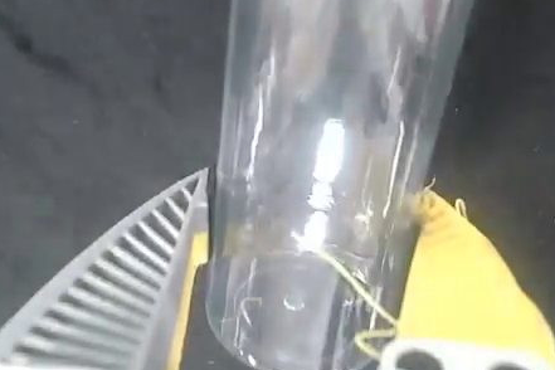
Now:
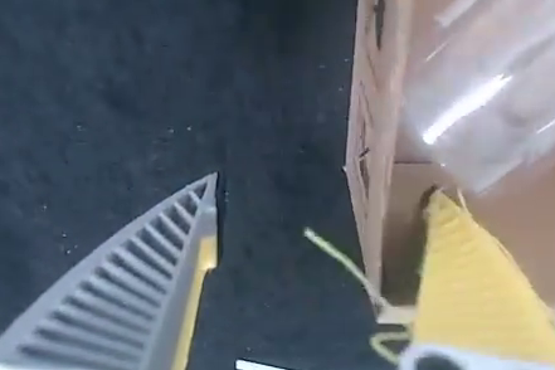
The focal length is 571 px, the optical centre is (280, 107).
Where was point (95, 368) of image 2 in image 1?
on the gripper
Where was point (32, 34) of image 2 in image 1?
out of view
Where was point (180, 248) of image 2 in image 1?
on the gripper
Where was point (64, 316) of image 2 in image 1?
on the gripper
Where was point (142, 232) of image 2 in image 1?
on the gripper
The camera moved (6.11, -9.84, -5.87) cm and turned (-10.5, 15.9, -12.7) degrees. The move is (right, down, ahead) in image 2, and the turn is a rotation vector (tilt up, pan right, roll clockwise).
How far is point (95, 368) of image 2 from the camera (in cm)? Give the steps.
In image 1: it moves with the camera, so can't triangulate
Estimated depth ≈ 7.9 cm
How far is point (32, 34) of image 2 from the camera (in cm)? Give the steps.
In image 1: out of view, so can't triangulate
Estimated depth ≈ 13.8 cm
